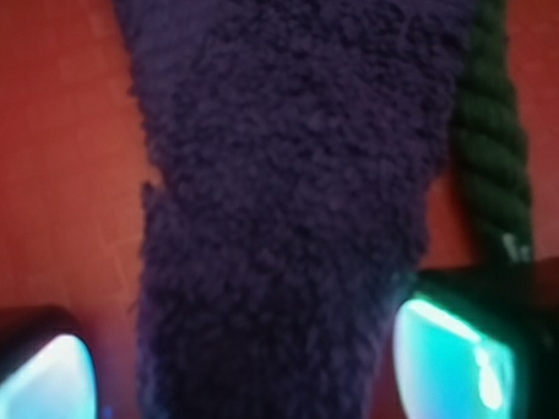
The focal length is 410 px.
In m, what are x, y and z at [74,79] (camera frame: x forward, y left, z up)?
(0.083, 0.045, 0.028)

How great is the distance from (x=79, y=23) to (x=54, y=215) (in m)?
0.044

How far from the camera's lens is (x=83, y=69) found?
0.083 m

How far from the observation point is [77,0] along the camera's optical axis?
8.6cm

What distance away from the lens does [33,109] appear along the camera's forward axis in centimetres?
8.1

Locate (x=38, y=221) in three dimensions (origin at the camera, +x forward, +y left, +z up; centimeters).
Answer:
(7.7, 4.8, -0.3)

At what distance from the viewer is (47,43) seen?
0.084m

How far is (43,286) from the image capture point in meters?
0.075

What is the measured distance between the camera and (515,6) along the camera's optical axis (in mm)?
100

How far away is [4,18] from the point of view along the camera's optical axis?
0.274 feet

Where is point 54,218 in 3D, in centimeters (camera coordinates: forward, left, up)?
(7.7, 4.5, -0.2)

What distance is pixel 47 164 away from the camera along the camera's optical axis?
7.9cm

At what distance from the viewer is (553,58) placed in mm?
99
